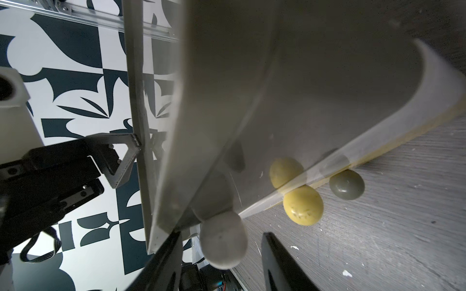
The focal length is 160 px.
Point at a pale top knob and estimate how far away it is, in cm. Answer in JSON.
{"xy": [222, 243], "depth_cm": 8.5}
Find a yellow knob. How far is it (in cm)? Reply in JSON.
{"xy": [303, 205], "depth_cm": 12.4}
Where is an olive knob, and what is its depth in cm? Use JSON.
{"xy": [346, 184], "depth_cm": 15.7}
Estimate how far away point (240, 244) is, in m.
0.087
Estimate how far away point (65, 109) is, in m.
0.551
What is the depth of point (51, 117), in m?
0.534
